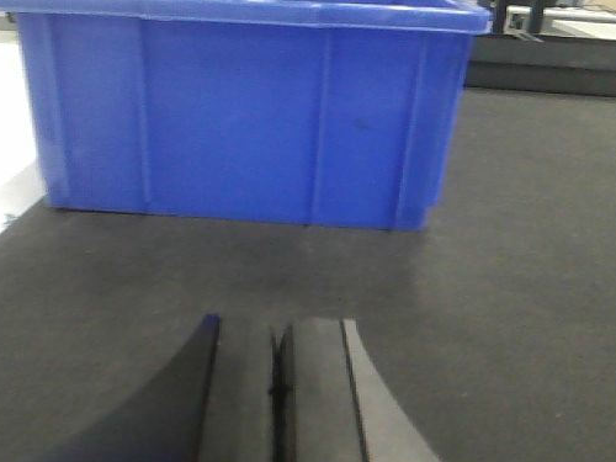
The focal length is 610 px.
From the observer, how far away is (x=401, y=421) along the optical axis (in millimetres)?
92

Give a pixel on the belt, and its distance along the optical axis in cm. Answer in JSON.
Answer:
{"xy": [527, 304], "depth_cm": 41.4}

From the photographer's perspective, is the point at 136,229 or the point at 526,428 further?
the point at 136,229

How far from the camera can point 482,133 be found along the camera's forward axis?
78.9cm

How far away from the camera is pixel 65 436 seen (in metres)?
0.272

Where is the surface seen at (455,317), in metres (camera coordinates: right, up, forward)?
(0.092, -0.054, 0.393)

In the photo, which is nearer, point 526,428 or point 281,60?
point 526,428

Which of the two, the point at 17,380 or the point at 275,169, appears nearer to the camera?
the point at 17,380

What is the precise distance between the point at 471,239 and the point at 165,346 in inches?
10.51

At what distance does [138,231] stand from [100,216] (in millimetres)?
46

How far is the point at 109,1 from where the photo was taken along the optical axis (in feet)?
1.360

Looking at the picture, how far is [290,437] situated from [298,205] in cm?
41.6

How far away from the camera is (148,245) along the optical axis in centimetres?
44.5

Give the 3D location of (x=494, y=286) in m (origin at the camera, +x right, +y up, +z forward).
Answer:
(0.128, -0.038, 0.432)

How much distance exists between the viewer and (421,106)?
46.4cm

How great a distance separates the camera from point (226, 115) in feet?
1.536

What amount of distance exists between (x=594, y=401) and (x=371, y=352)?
115mm

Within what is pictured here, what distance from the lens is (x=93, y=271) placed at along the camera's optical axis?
1.343 ft

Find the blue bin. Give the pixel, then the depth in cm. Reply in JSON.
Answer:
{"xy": [243, 97], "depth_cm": 46.2}
